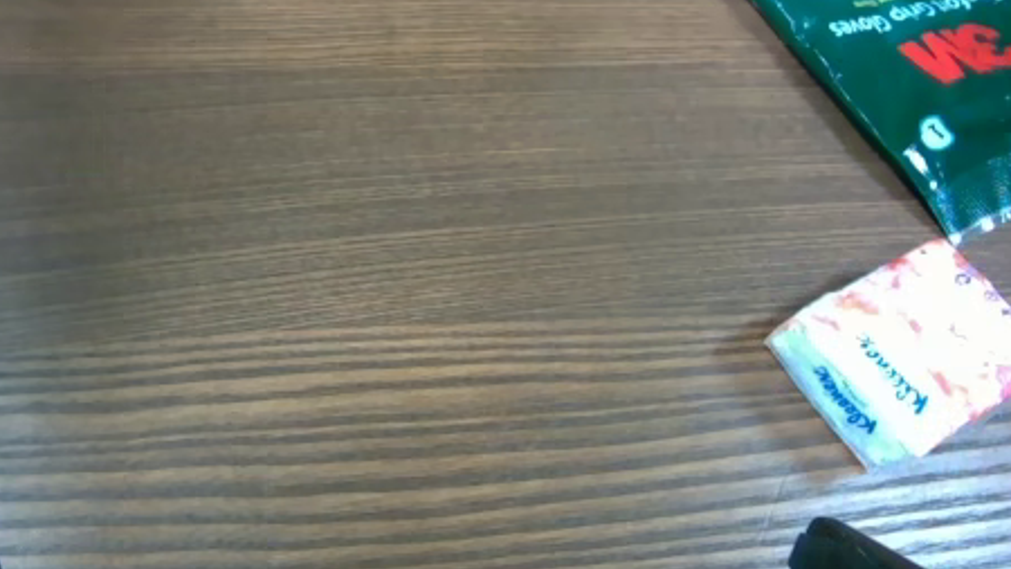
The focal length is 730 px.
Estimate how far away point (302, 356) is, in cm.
23.6
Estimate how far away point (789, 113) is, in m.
0.32
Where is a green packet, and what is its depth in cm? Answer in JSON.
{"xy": [881, 34], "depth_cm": 33.5}
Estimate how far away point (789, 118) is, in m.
0.32
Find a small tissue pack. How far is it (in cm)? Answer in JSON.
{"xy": [911, 356], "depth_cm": 23.3}
